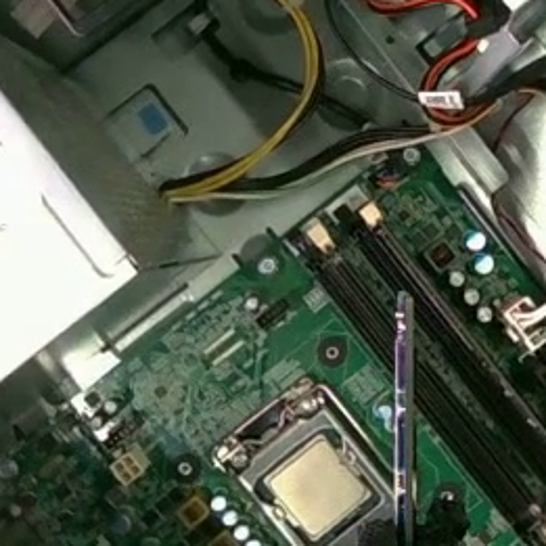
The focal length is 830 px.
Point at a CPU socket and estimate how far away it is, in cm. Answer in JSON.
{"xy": [302, 455], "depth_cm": 32.9}
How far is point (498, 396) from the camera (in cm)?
33.1
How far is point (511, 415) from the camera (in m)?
0.331
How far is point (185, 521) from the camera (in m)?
0.325
